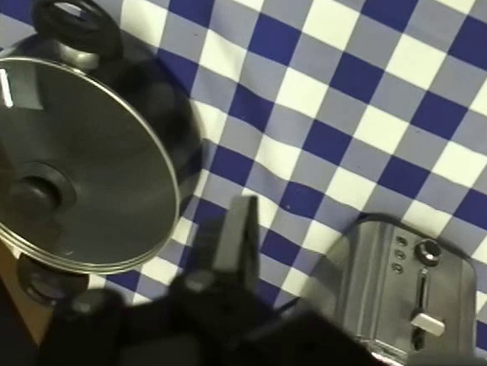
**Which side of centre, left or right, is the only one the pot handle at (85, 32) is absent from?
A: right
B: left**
A

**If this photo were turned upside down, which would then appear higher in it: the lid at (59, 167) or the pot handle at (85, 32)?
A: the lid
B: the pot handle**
A

